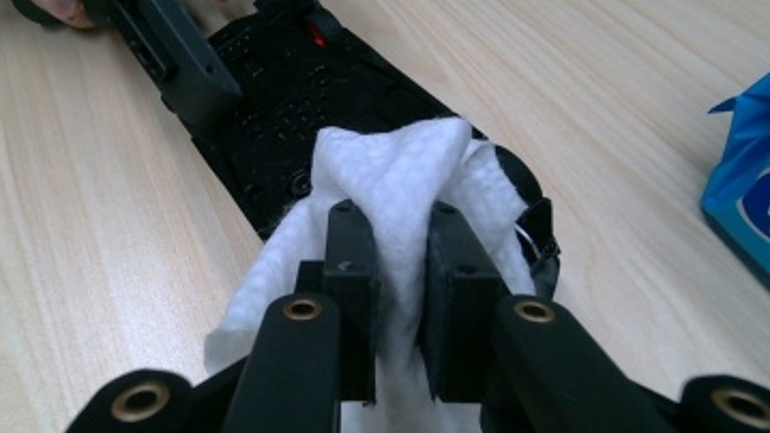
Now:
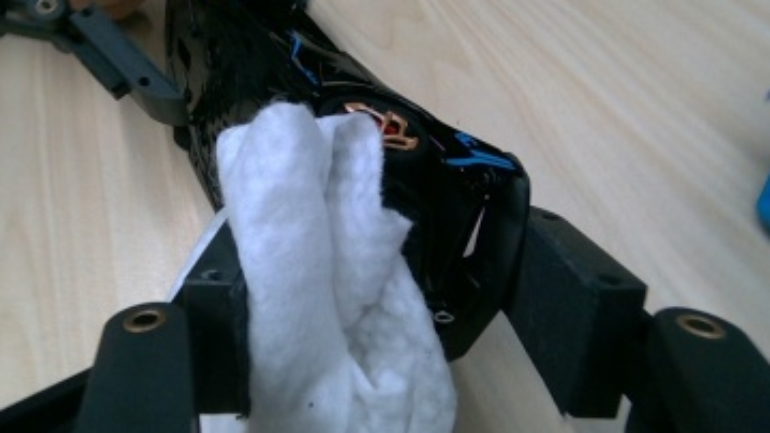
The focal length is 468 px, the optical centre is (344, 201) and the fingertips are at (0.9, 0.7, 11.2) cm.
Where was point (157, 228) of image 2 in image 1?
[153, 243]
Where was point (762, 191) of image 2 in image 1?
[704, 192]
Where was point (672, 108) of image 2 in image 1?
[625, 120]
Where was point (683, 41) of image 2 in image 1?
[625, 62]
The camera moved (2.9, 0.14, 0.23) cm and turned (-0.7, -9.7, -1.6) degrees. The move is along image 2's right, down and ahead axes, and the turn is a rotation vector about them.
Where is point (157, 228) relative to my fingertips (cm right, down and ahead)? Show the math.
Match in image 1: (153, 243)
Lens distortion: small
Corrected for the turn = (153, 243) rotated by (0.7, 9.7, 1.6) degrees = (239, 231)
Disparity in x = 239 - 157 = 82 px
Pixels from centre = 239 - 344 = -105 px
Depth = (focal length * move right - pixels from centre * move ahead) / disparity = (468 * 2.9 - (-105) * 0.23) / 82 = (1357.2 - (-24.15)) / 82 = 1381.35 / 82 = 16.8 cm
Right of the camera = (x - centre x) * depth / focal length = (157 - 344) * 16.8 / 468 = -6.7 cm
Down from the camera = (y - centre y) * depth / focal length = (228 - 201) * 16.8 / 468 = 1.0 cm
Offset = (right, down, depth) - fingertips = (-6.7, 1.0, 16.8) - (0.9, 0.7, 11.2) = (-7.6, 0.3, 5.6) cm
Between the fingers? no
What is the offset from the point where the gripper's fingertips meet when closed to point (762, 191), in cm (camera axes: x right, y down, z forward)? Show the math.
Match in image 1: (704, 192)
Lens distortion: small
Corrected for the turn = (704, 192) rotated by (0.7, 9.7, 1.6) degrees = (851, 197)
Disparity in x = 851 - 762 = 89 px
Pixels from centre = 851 - 344 = 507 px
Depth = (focal length * move right - pixels from centre * move ahead) / disparity = (468 * 2.9 - 507 * 0.23) / 89 = (1357.2 - 116.61) / 89 = 1240.59 / 89 = 13.9 cm
Right of the camera: about 12.6 cm
Down from the camera: about -0.3 cm
Offset = (right, down, depth) - fingertips = (12.6, -0.3, 13.9) - (0.9, 0.7, 11.2) = (11.7, -1.0, 2.7) cm
Between the fingers? no
